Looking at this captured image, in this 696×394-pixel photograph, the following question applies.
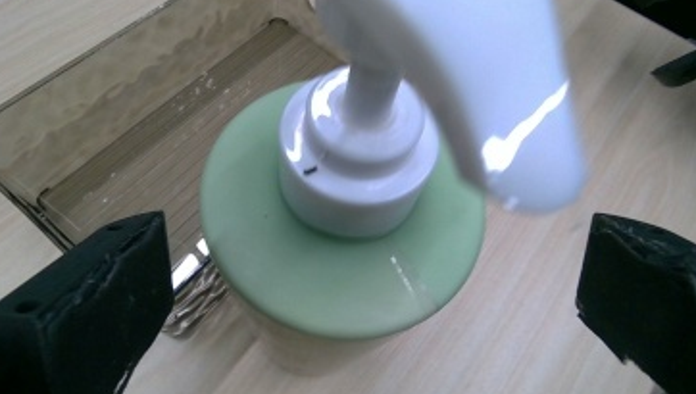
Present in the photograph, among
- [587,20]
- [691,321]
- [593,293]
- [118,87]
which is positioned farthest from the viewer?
[587,20]

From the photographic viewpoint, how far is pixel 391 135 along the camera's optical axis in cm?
9.3

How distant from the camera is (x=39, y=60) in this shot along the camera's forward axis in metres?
0.340

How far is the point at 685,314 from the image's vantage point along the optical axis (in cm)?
6.6

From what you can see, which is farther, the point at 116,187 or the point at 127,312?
the point at 116,187

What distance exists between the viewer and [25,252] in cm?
27.1

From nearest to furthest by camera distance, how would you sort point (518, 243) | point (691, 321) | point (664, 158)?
point (691, 321) < point (518, 243) < point (664, 158)

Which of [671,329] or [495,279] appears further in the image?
[495,279]

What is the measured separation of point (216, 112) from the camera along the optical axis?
1.097 ft

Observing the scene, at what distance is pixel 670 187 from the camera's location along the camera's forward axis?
355mm

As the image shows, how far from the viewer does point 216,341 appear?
0.261 meters

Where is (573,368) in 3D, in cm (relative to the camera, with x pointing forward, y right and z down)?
(27.9, 15.1, 11.4)

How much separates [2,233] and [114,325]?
28.5 centimetres

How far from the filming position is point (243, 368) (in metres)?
0.256

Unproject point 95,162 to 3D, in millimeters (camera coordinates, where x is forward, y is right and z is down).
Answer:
(302, -187, -26)

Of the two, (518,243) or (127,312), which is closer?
(127,312)

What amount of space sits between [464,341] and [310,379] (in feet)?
0.343

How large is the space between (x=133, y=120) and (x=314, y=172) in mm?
275

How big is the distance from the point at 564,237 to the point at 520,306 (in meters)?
0.070

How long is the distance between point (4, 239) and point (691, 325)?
35.4cm

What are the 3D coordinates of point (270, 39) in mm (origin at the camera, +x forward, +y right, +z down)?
(374, -70, -141)

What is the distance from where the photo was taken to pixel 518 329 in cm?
28.6

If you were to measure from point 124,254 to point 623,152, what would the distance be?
408 mm
